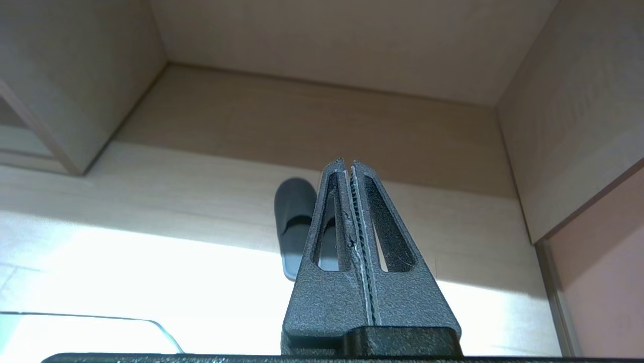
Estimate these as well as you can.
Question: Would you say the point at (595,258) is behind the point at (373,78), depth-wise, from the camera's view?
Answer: No

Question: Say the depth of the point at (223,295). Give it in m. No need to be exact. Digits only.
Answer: 0.69

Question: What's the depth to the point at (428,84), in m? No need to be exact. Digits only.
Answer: 1.07

